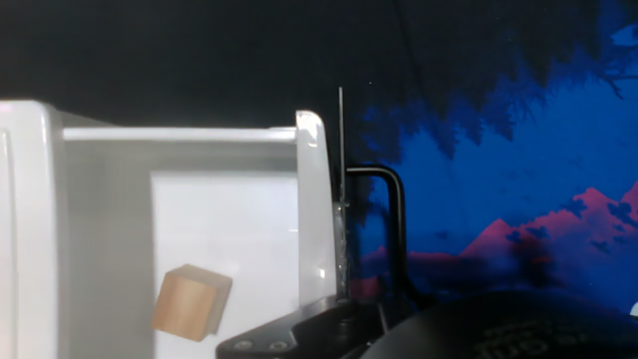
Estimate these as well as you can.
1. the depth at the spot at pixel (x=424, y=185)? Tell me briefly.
About 36.5 cm.
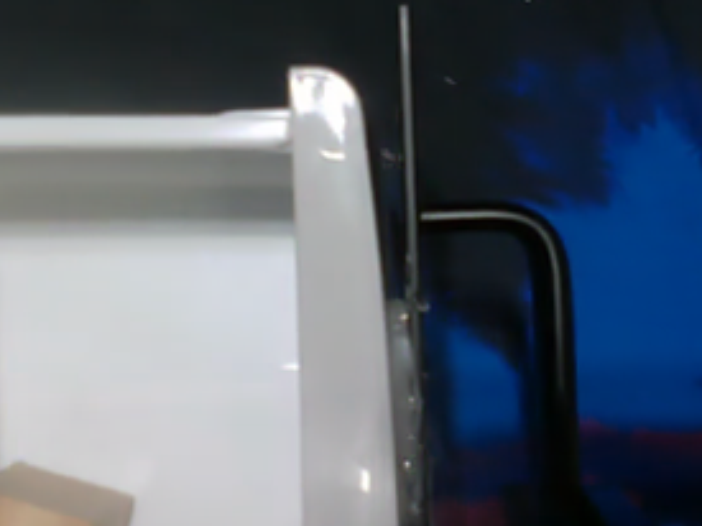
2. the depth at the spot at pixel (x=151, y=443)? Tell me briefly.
About 28.4 cm.
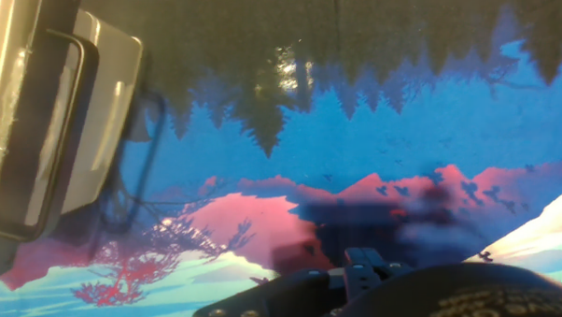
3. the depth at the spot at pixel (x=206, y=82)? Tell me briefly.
About 41.9 cm.
